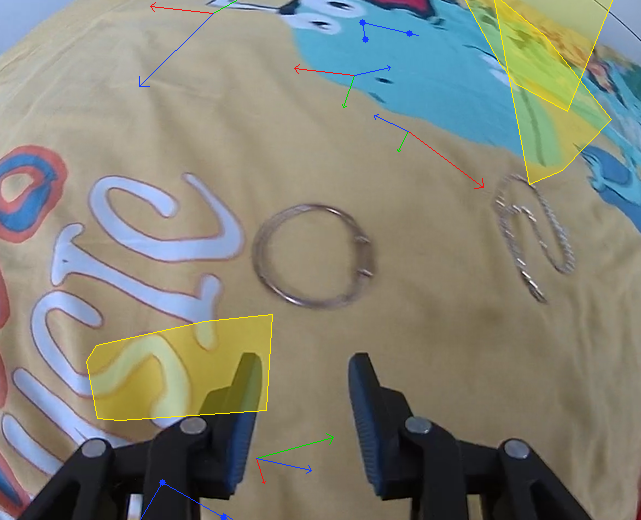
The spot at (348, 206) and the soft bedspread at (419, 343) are 3.8 inches apart.
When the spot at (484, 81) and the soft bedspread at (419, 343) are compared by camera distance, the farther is the spot at (484, 81).
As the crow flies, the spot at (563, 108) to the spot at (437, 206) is 13.3 inches.
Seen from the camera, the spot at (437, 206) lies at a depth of 8.7 inches.
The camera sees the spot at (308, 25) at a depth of 12.5 inches.
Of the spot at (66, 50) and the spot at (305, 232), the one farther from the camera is the spot at (66, 50).
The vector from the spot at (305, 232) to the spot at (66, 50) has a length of 15.7 inches.
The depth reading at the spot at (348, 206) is 8.4 inches.
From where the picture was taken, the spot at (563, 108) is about 13.5 inches away.
